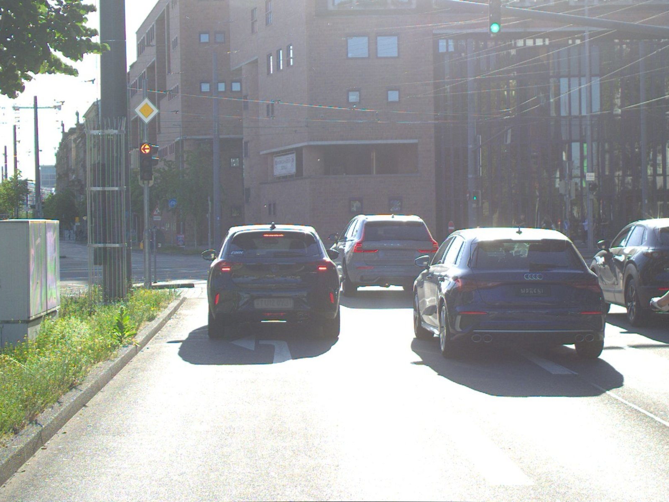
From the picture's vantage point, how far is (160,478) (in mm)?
8462

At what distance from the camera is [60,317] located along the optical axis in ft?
54.9

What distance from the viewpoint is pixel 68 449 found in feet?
31.5

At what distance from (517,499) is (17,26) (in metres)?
7.62

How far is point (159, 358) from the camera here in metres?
15.6

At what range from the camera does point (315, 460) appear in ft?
29.8

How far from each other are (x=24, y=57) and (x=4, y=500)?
256 inches

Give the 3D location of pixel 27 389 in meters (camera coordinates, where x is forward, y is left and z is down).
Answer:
(10.98, 2.35, 1.05)

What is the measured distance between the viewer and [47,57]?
13.4 metres

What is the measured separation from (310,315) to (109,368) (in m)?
4.97

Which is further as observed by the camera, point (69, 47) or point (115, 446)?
point (69, 47)

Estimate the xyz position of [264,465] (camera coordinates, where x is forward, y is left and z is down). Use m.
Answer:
(8.94, 0.43, 1.33)

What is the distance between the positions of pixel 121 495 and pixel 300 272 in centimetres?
1003

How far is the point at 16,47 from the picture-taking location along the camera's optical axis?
13.3 metres

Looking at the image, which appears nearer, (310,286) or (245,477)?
(245,477)

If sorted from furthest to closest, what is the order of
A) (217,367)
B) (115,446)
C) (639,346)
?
(639,346) → (217,367) → (115,446)

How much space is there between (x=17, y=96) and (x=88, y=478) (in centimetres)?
571

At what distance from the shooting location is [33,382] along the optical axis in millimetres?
11810

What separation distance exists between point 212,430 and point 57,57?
15.4 feet

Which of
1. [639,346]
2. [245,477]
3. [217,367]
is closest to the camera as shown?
[245,477]

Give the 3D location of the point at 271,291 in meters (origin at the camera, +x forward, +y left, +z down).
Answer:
(17.98, 0.78, 0.50)

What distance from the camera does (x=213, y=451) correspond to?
9449mm

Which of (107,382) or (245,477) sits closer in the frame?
(245,477)
